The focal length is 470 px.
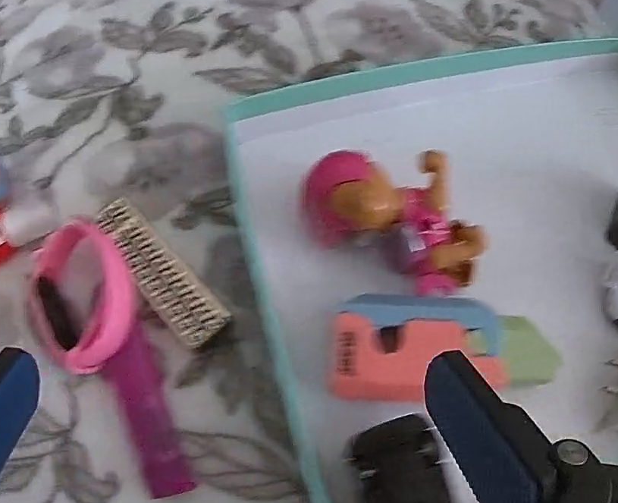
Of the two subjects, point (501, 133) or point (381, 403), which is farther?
point (501, 133)

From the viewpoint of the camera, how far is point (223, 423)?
0.181 metres

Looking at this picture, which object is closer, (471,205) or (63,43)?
(471,205)

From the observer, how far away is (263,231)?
211 millimetres

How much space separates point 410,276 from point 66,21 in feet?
0.938

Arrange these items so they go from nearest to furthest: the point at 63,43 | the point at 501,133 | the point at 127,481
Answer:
1. the point at 127,481
2. the point at 501,133
3. the point at 63,43

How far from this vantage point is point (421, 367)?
0.557 ft

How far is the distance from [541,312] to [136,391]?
0.603 ft

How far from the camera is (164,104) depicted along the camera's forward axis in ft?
0.792

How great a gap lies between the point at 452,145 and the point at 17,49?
29.6 cm

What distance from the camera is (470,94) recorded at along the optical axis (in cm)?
24.7

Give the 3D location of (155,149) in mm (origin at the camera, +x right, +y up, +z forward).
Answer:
(-79, 53, 230)

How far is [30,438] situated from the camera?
169 millimetres

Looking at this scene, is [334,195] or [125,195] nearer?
[334,195]

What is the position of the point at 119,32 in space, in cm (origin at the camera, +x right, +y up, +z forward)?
(-12.2, 14.6, 26.6)

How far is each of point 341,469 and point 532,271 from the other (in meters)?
0.126

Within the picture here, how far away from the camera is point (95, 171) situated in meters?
0.223

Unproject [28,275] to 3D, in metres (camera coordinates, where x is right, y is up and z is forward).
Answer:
(-0.136, -0.014, 0.199)

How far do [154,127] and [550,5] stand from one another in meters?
0.313

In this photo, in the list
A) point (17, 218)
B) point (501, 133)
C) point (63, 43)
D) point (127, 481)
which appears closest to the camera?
point (127, 481)

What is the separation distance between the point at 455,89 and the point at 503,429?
0.686 ft

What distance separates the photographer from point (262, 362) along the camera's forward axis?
0.629ft

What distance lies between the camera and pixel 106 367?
180 mm
